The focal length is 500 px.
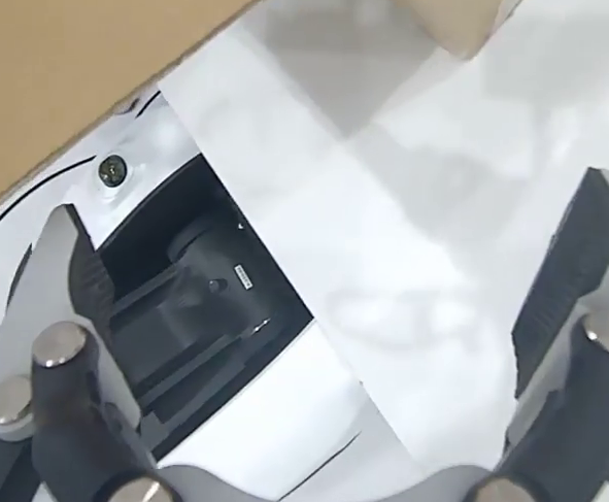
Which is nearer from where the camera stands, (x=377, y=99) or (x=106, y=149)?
(x=377, y=99)

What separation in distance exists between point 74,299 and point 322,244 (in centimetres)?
21.5

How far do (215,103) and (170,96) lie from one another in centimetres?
4.1

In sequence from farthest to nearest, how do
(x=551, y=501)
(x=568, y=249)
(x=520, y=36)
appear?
(x=520, y=36)
(x=568, y=249)
(x=551, y=501)

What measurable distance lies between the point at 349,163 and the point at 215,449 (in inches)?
23.00

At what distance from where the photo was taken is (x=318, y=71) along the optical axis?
0.284 meters

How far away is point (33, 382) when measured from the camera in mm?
82

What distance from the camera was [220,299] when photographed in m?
0.722

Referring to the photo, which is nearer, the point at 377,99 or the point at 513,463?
the point at 513,463

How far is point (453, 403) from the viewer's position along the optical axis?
0.931ft

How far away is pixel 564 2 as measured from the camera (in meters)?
0.213

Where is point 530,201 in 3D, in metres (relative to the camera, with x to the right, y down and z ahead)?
(0.114, -0.021, 0.242)

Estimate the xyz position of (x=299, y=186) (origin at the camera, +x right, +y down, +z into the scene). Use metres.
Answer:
(-0.003, -0.036, 0.305)

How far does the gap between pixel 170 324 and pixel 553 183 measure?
61.9 cm

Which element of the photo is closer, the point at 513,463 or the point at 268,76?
the point at 513,463

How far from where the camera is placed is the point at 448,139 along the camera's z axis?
0.256m

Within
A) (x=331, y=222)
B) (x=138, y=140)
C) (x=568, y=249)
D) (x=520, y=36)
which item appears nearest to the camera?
(x=568, y=249)

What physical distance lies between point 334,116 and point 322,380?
47.1 cm

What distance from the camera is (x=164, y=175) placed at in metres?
0.663

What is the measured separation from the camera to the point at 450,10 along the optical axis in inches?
7.10

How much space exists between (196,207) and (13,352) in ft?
2.068

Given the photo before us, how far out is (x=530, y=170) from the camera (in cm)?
23.9

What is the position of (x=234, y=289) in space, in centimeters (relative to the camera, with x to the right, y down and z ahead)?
(-9.5, 5.6, 71.2)
